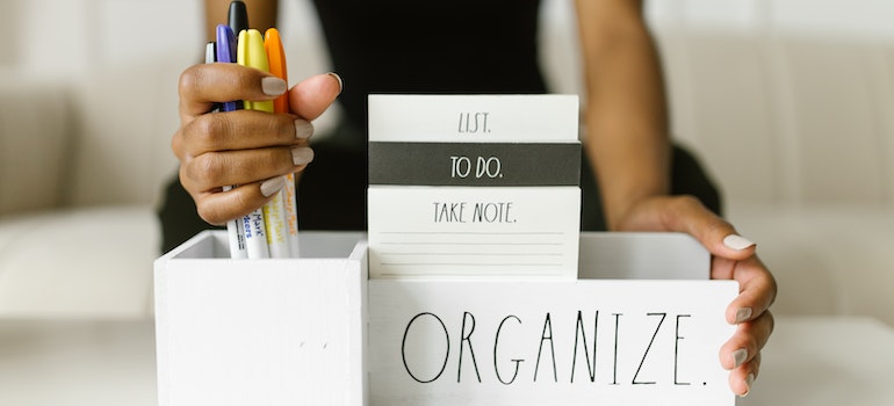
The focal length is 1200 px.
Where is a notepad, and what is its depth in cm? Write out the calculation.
Pixel: (475, 186)
Endpoints: (370, 186), (577, 186)
Apparent size = 577 − 370 = 207 px
Actual size ≈ 10.2 cm
Distance from the camera = focal length × actual size ÷ apparent size = 1200 × 10.2 ÷ 207 = 59.1 cm
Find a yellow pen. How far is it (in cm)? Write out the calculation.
Pixel: (275, 205)
Endpoints: (250, 29), (278, 256)
Apparent size = √((278 − 250)² + (256 − 29)²) = 229 px
Actual size ≈ 11.4 cm
Distance from the camera = focal length × actual size ÷ apparent size = 1200 × 11.4 ÷ 229 = 59.7 cm
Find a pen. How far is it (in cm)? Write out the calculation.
Pixel: (231, 106)
Endpoints: (222, 24), (238, 256)
Apparent size = √((238 − 222)² + (256 − 24)²) = 233 px
Actual size ≈ 11.4 cm
Distance from the camera = focal length × actual size ÷ apparent size = 1200 × 11.4 ÷ 233 = 58.7 cm
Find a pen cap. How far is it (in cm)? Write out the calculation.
Pixel: (276, 65)
Endpoints: (271, 28), (283, 111)
Apparent size = √((283 − 271)² + (111 − 28)²) = 84 px
Actual size ≈ 4.2 cm
Distance from the camera = focal length × actual size ÷ apparent size = 1200 × 4.2 ÷ 84 = 60.0 cm
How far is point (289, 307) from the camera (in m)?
0.567
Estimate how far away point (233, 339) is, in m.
0.572
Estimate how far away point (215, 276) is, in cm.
56.7
